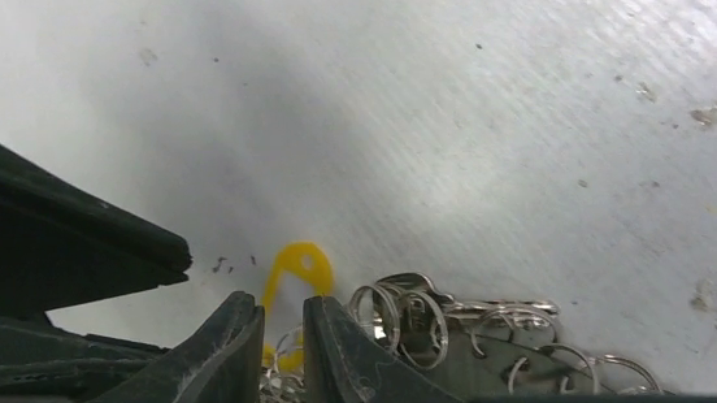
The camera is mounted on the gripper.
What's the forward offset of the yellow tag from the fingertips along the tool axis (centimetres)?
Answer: It's 3.5 cm.
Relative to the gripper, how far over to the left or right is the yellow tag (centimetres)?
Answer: Something like 0.6 cm to the right.
